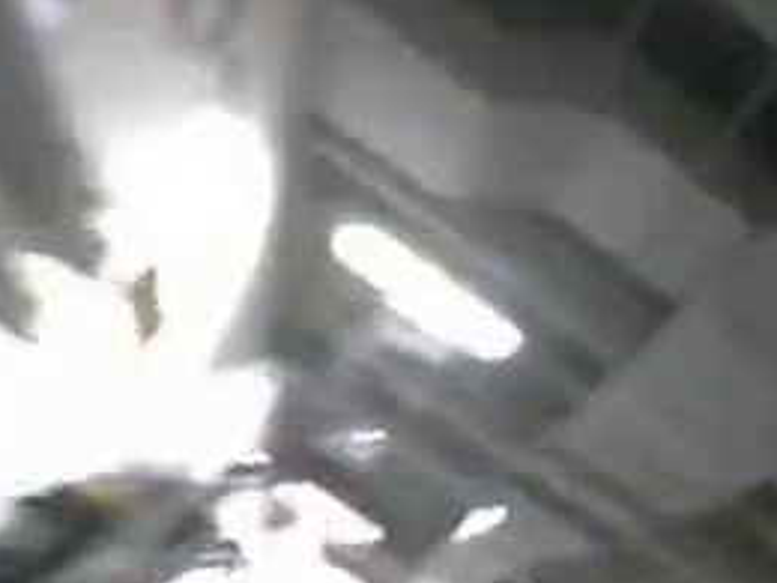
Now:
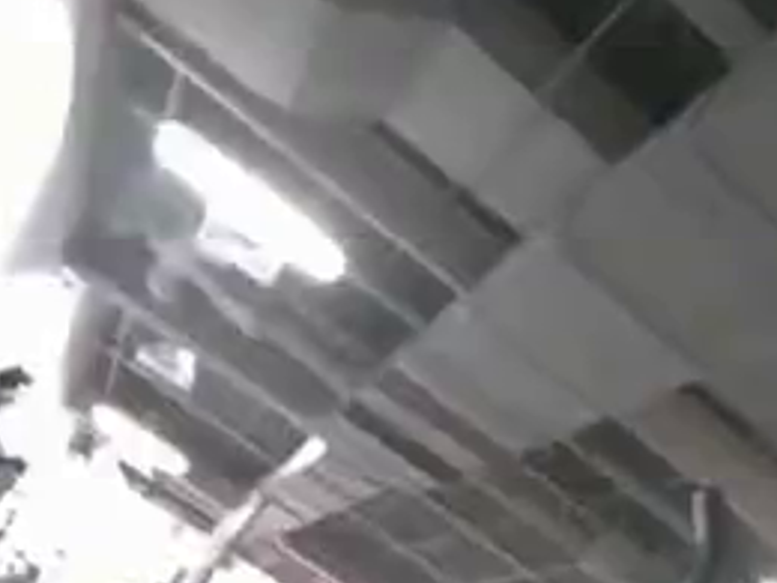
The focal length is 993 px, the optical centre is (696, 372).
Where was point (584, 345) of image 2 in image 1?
[744, 410]
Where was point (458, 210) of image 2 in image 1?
[616, 287]
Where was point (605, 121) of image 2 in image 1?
[754, 194]
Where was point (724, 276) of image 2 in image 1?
out of view
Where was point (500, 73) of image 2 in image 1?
[653, 155]
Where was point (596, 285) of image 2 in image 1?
[755, 351]
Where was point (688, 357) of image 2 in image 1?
out of view
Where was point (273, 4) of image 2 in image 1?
[444, 111]
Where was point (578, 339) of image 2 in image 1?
[738, 404]
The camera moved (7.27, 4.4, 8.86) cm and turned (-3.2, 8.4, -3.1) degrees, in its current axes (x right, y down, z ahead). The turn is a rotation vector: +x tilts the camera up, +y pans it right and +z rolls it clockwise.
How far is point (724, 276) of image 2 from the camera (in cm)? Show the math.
Match in image 1: out of view, so can't triangulate
Depth ≈ 445.8 cm
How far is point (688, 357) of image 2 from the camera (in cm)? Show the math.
Match in image 1: out of view, so can't triangulate
Depth ≈ 519.7 cm
